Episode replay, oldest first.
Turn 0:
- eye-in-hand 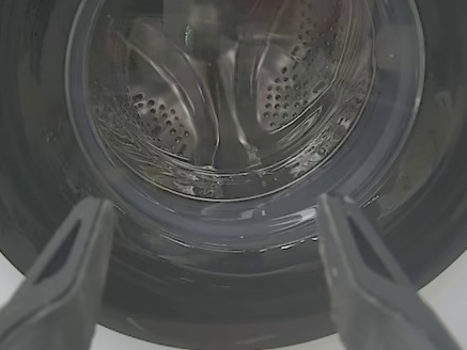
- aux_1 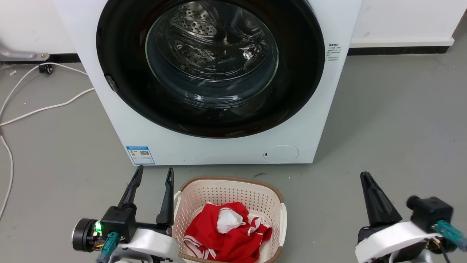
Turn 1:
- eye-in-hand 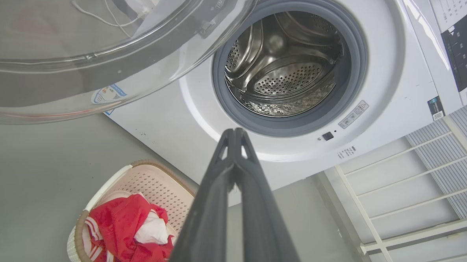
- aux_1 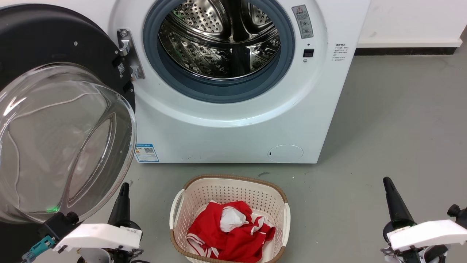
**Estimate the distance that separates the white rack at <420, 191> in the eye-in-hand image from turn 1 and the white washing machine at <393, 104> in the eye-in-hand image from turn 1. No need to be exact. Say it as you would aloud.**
One thousand six hundred ninety-eight millimetres

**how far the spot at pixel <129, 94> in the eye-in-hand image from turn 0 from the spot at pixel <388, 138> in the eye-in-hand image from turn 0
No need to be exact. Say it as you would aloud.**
Two hundred forty-six millimetres

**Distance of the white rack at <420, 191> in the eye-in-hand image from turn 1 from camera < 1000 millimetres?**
No

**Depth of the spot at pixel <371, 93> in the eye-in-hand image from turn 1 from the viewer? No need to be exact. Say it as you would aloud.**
Four hundred thirty-four millimetres

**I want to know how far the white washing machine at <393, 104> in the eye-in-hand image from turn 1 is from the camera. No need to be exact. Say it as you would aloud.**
Four hundred twenty-seven millimetres

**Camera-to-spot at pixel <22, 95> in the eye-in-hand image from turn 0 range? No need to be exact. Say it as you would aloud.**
Four hundred fifteen millimetres

